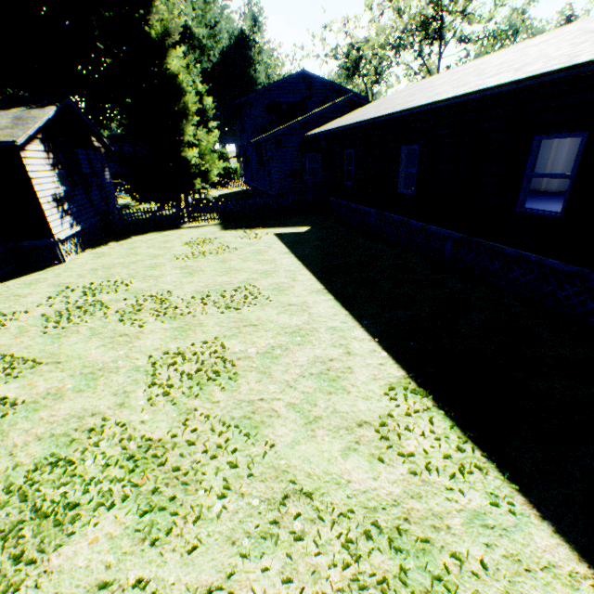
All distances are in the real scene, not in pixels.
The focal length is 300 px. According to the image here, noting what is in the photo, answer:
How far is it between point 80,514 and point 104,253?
12.8 m

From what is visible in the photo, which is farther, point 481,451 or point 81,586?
point 481,451

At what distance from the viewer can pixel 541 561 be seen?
273 cm

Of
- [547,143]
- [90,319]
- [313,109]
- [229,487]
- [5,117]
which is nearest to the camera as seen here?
[229,487]

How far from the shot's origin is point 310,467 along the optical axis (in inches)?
145

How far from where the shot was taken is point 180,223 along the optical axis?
18.1 metres

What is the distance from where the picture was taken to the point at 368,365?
5.37 metres

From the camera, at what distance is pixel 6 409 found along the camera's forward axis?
4.86 meters

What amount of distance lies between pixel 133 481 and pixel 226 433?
1.20 meters

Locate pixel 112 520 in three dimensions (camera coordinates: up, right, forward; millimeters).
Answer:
(-2454, -2026, 3266)

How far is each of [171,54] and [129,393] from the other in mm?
20733

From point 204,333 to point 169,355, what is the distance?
98 centimetres

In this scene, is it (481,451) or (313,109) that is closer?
(481,451)

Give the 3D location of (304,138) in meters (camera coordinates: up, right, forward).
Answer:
(10.36, 0.52, 19.44)

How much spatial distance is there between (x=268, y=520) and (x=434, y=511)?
176 centimetres

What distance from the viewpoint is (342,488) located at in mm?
3424

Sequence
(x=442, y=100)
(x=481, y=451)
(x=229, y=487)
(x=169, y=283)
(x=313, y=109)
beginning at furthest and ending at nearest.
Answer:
(x=313, y=109), (x=169, y=283), (x=442, y=100), (x=481, y=451), (x=229, y=487)

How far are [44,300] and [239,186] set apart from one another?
36575 mm

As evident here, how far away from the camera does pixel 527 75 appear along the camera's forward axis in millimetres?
5227

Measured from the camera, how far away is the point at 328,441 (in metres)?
4.00

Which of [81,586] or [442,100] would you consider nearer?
[81,586]

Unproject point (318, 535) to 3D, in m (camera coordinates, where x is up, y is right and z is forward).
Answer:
(-2.41, 0.22, 3.01)

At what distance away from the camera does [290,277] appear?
31.0 feet
